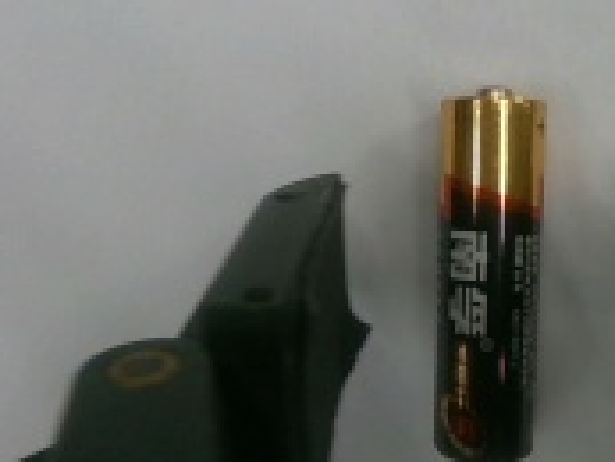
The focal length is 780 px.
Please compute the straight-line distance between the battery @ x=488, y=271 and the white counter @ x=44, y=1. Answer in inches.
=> roughly 3.0 inches
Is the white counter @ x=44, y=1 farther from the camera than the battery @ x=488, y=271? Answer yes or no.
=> yes
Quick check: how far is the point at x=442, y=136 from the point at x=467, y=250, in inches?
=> roughly 0.6 inches
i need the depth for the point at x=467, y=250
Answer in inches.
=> roughly 3.9 inches
